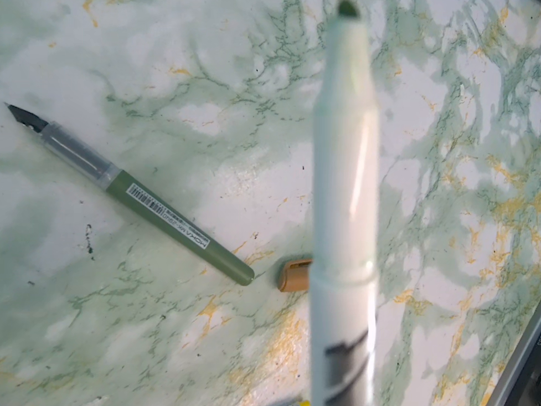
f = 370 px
> How far is the spot at pixel [481, 286] from where the picture was taken (m)? Answer in JSON.
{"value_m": 0.300}
> Please report the distance between the lens and the spot at pixel [11, 106]. Report lengths in m. Answer in JSON.
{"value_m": 0.173}
> Report the point-to-point distance between the spot at pixel [410, 49] and the spot at pixel [229, 319]. Report lengths in m. Answer in JSON.
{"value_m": 0.237}
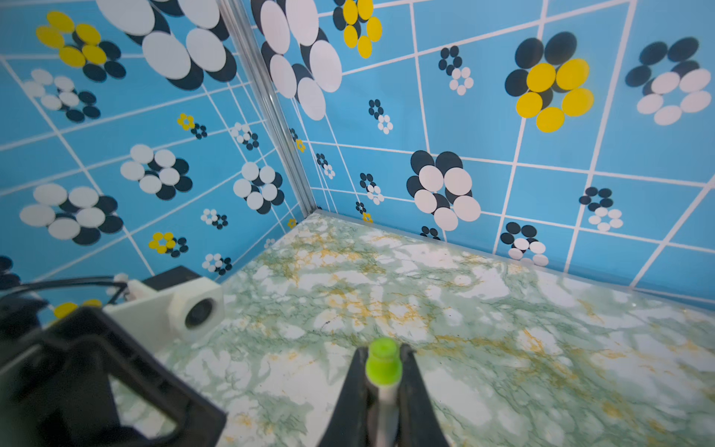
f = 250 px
> How far is the spot at pixel [511, 212] from where the picture was taken (m)? Answer in JSON.
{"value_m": 0.453}
> Please report the distance between the lens and the spot at pixel [436, 57]. Report lengths in m. Answer in JSON.
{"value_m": 0.402}
> Report the point-to-point distance between the spot at pixel [142, 60] and the spot at pixel [511, 212]. Report lengths in m. Answer in JSON.
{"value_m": 0.751}
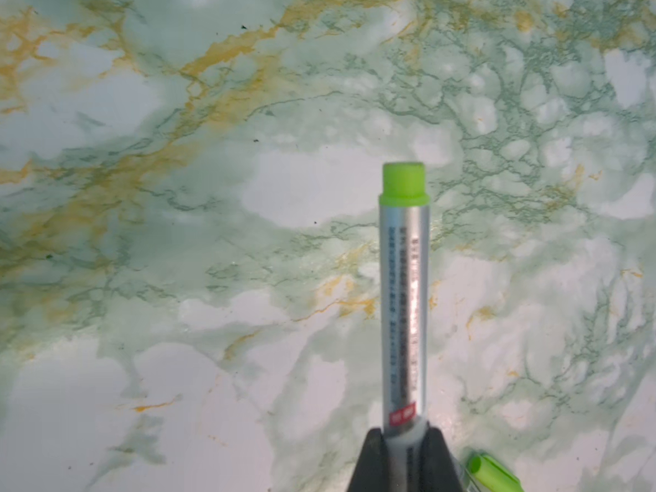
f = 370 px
> How far is the spot at pixel [634, 312] from where the picture was taken (m)? Answer in JSON.
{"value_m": 0.237}
> Please report the distance between the lens and the spot at pixel [239, 446]. Report lengths in m. Answer in JSON.
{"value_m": 0.178}
> Report the point-to-point distance between the spot at pixel [411, 138] and the spot at pixel [118, 154]. Report lengths in m. Answer in JSON.
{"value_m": 0.133}
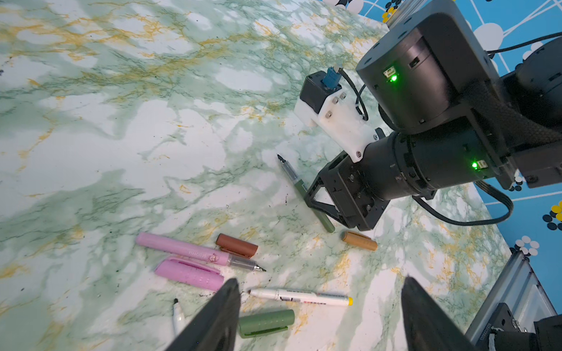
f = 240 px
> How far is the spot at pixel [371, 210] from where the picture was taken (m)? Answer in JSON.
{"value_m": 0.230}
> Please report the distance between the lens and the spot at pixel [55, 267]. Report lengths in m. Answer in JSON.
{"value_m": 0.220}
> Report the point-to-point distance between the spot at pixel [492, 236] and the spot at pixel [55, 267]. Report lengths in m. Answer in JSON.
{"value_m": 0.734}
